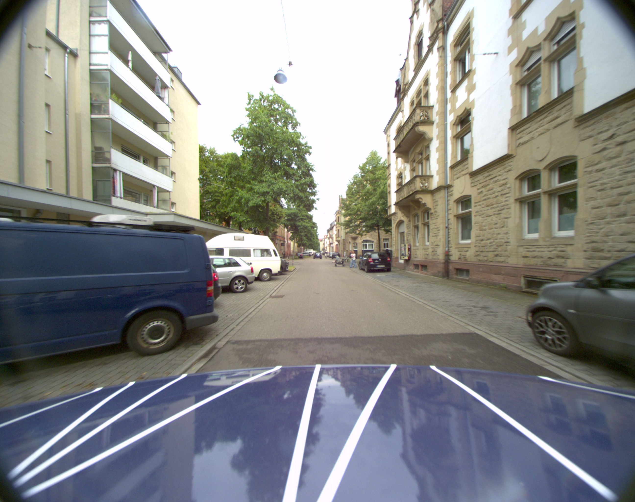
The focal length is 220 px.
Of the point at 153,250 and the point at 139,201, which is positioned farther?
the point at 139,201

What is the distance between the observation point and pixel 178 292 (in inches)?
139

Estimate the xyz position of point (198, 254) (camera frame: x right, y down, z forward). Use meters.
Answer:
(-2.05, 0.01, 3.81)

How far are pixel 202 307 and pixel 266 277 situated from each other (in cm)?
807

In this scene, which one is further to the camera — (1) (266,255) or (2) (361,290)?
(1) (266,255)

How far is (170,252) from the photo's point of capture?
356 centimetres

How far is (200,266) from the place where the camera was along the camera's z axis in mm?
3759

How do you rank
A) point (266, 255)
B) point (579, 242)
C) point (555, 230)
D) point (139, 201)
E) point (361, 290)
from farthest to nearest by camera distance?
point (139, 201) > point (266, 255) > point (361, 290) > point (555, 230) > point (579, 242)

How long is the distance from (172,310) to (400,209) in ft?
46.6

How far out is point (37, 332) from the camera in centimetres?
260

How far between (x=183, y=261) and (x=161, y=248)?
0.37 m

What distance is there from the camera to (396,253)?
60.5 feet

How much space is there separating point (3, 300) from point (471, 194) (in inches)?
484

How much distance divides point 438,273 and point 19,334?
12955 millimetres

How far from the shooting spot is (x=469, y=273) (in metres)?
9.64

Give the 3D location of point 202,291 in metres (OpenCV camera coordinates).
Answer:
(-1.96, 0.64, 3.76)

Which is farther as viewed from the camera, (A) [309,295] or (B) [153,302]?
(A) [309,295]

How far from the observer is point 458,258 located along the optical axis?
10233 millimetres

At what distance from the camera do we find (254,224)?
1644cm

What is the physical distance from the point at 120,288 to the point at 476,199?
11.0 metres

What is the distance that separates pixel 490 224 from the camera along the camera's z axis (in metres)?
8.26

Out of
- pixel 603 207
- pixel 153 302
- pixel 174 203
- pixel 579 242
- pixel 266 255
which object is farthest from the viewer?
pixel 174 203

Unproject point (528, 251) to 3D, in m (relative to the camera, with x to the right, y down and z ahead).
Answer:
(6.40, -0.05, 6.81)
